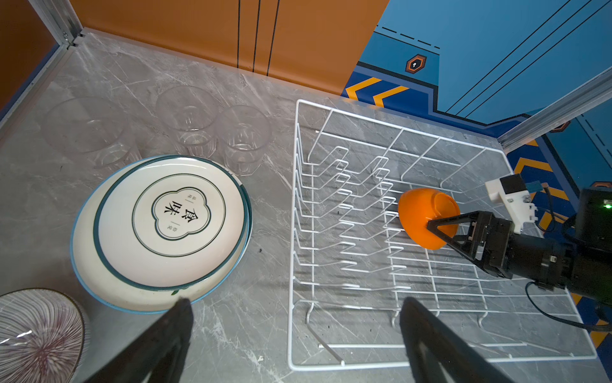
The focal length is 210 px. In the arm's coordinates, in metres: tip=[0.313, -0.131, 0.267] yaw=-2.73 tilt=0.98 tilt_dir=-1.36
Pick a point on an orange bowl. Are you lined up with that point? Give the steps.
Orange bowl: pixel (426, 204)
Where the gripper would land if it went straight down: (246, 310)
Gap right in the picture ≈ 0.292 m
Gap up in the picture ≈ 0.154 m
Picture right, in the arm's axes = (cos(yaw), sin(yaw)) = (cos(-2.73), sin(-2.73)) = (-0.916, -0.400)
Picture up, in the arm's axes = (-sin(yaw), cos(yaw)) = (0.400, -0.916)
Move = gap right · picture right + gap up · picture up = 0.292 · (-0.916, -0.400) + 0.154 · (0.400, -0.916) = (-0.206, -0.258) m
Goal = tip + move = (0.313, -0.131) + (-0.206, -0.258) = (0.107, -0.389) m
Distance to move = √((-0.206)² + (-0.258)²) = 0.330 m
Lined up (within 0.02 m)? 0.330 ≥ 0.02, so no
